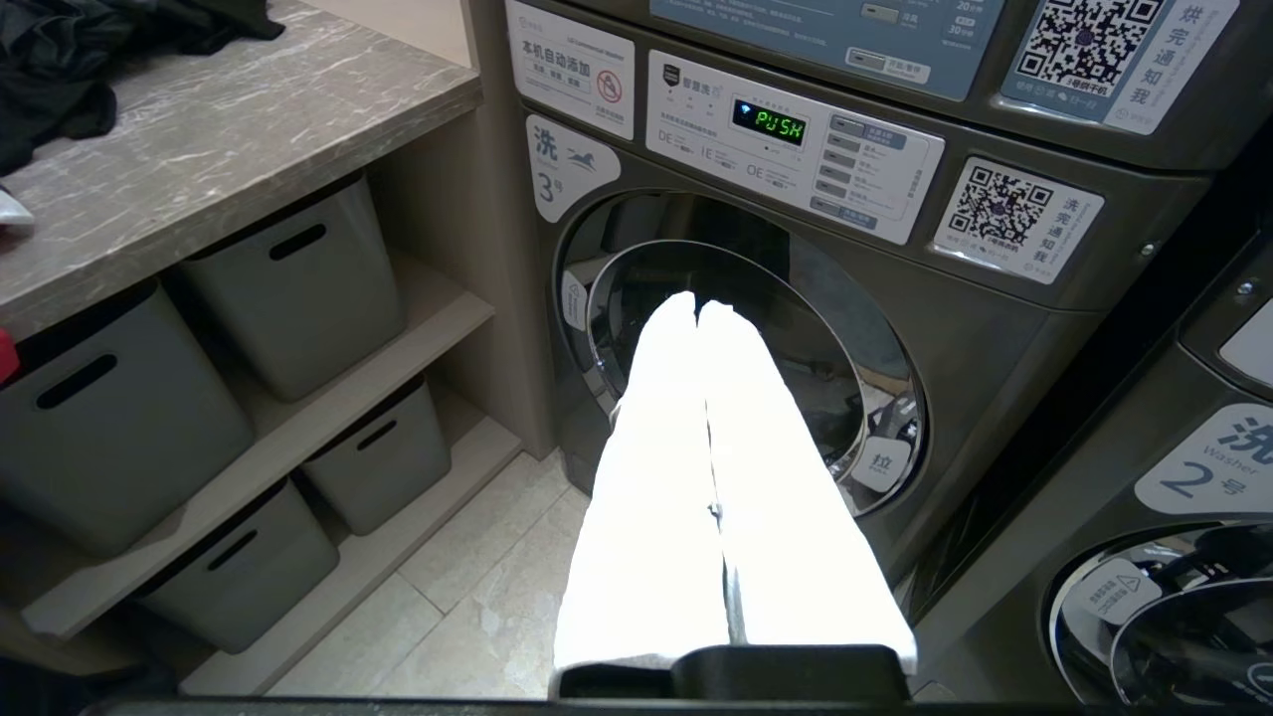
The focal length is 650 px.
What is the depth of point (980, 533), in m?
0.807
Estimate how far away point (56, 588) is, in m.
0.813
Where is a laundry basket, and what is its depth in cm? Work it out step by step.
Pixel: (293, 281)
Endpoints: (228, 335), (386, 255)
Apparent size = √((386 − 228)² + (335 − 255)²) = 177 px
Actual size ≈ 23.2 cm
Distance = focal length × actual size ÷ apparent size = 650 × 23.2 ÷ 177 = 85.2 cm
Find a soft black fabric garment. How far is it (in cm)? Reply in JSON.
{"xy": [64, 36], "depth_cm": 69.1}
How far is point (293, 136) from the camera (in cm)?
69.2
